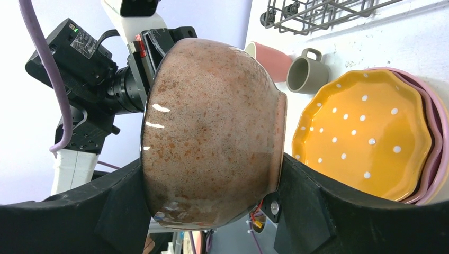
<question>Placing a thin print of this photo face up on a lightbox and looking down, which side would the handle seen at [319, 55] appear on: left or right?</question>
<answer>right</answer>
<question>Suppose a check flags an error unless the handle seen at [319, 55] sits right of the gripper from the camera's view. Would the check pass?</question>
<answer>yes</answer>
